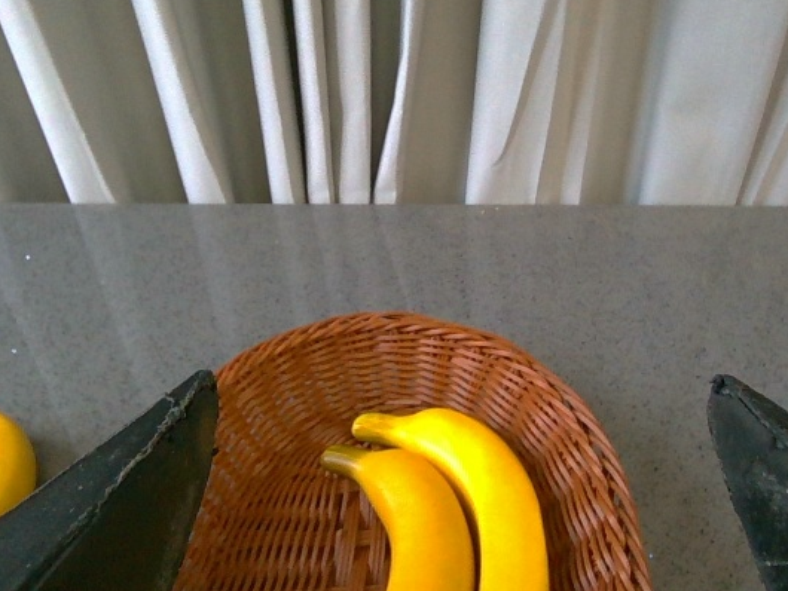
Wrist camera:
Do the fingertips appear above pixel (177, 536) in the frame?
Yes
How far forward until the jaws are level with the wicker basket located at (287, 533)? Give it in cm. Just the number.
12.0
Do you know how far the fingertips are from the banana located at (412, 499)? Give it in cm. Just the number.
21.0
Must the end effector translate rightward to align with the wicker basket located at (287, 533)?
No
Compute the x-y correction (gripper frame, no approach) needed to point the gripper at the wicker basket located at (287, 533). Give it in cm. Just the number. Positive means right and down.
[-7.6, 21.3]
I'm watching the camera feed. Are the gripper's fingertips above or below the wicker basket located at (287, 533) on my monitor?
Above
